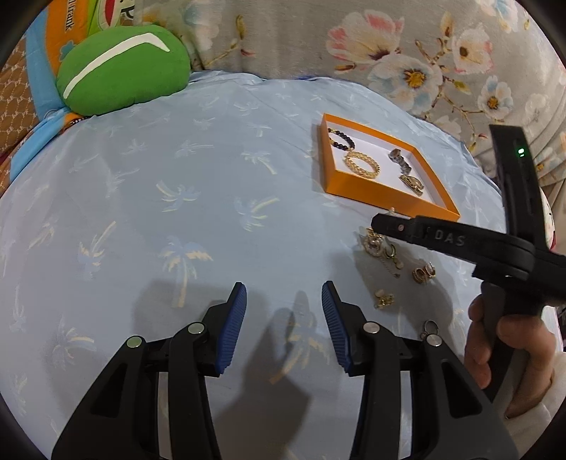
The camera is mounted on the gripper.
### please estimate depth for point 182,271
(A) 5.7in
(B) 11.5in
A

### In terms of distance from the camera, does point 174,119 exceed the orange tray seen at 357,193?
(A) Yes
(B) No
A

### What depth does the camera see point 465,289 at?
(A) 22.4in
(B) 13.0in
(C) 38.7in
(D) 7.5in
D

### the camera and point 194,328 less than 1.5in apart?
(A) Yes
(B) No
B

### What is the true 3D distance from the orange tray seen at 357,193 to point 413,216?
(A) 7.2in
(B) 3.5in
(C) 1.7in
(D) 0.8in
B

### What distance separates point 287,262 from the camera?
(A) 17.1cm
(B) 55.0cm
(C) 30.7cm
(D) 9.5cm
A

